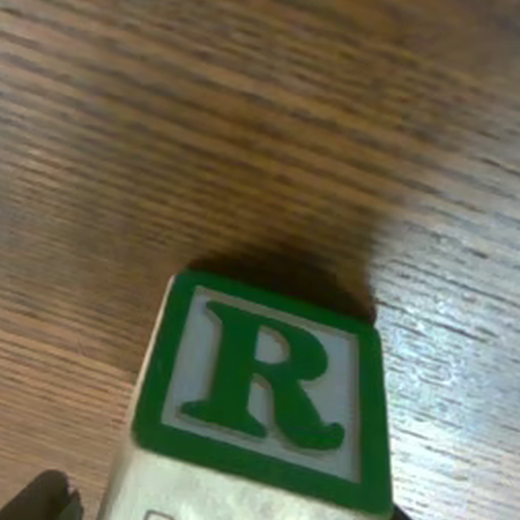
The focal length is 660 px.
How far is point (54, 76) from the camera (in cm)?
7.6
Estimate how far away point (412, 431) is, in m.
0.105
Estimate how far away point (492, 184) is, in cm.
7.6
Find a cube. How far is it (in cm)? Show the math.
Location: (249, 490)
Endpoints: (130, 415), (391, 492)
Span in the image = sqrt((391 - 130)**2 + (492 - 415)**2) = 272 px
Physical span ~ 3.0 cm
Depth = focal length * physical span / span in the image = 660 * 3.0 / 272 = 7.3 cm
